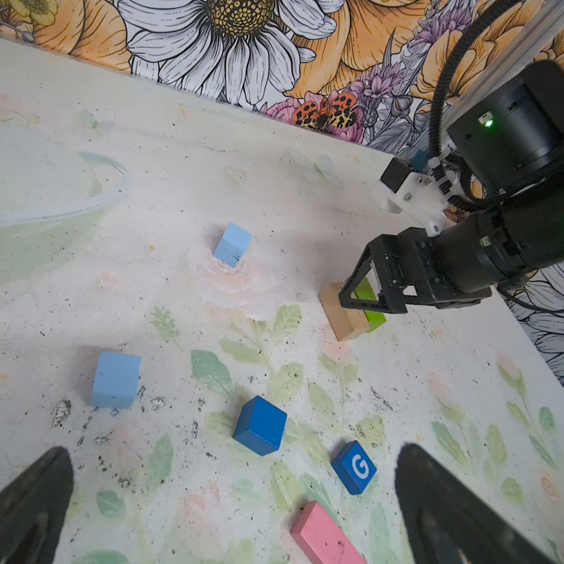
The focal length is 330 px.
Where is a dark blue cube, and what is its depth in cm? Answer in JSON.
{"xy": [259, 428], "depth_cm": 26.7}
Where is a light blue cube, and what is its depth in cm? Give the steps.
Location: (117, 368)
Opposite edges: (95, 377), (138, 384)
Apparent span = √((138 − 95)² + (384 − 377)²) = 44 px
Real span ≈ 3.0 cm
Distance = focal length × real span ÷ apparent span = 330 × 3.0 ÷ 44 = 22.5 cm
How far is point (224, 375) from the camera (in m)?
0.31
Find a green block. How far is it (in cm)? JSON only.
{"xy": [365, 286], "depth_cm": 37.4}
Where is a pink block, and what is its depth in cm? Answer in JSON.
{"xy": [325, 544], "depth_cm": 25.6}
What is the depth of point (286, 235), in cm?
46.2
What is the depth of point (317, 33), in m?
0.57
